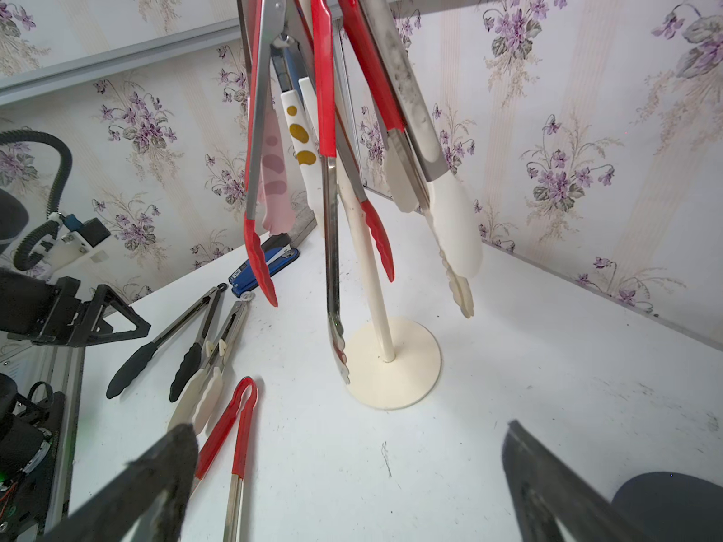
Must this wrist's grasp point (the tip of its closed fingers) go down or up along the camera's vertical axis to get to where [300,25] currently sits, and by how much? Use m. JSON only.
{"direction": "up", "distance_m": 0.189}

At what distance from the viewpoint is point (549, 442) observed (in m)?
0.331

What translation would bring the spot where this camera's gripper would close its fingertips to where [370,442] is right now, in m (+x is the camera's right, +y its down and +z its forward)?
(0.014, 0.135, 0.258)

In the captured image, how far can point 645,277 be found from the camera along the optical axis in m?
0.440

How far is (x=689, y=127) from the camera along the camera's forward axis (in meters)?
0.351

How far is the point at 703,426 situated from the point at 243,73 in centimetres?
86.2

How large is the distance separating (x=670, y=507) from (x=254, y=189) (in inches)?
16.83

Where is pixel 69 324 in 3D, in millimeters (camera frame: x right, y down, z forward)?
(-312, 53, 306)

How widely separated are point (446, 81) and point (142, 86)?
565mm

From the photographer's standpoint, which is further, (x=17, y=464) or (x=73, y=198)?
(x=73, y=198)

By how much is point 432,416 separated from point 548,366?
0.158 meters

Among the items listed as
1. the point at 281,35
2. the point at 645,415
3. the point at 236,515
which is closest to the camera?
the point at 281,35

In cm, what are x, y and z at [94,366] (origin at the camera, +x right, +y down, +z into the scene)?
(-47.6, 15.9, 51.3)

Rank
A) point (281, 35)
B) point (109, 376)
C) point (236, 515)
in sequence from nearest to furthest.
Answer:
point (281, 35) < point (236, 515) < point (109, 376)

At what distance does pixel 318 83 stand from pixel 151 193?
61.0cm

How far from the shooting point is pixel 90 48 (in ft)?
1.597

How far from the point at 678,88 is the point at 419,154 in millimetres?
335

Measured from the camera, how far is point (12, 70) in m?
0.448

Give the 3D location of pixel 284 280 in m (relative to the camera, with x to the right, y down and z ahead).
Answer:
(-0.156, 0.018, 0.602)

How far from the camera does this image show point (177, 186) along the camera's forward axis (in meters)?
0.650

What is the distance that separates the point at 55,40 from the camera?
462 mm

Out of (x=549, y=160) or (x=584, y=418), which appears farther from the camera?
(x=549, y=160)

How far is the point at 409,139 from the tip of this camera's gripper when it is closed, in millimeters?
191

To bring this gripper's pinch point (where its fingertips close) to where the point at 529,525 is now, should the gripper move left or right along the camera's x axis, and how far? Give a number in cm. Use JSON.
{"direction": "right", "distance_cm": 4.9}

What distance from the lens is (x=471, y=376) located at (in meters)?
0.396

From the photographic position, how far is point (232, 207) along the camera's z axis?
2.423 feet

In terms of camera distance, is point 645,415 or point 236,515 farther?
point 645,415
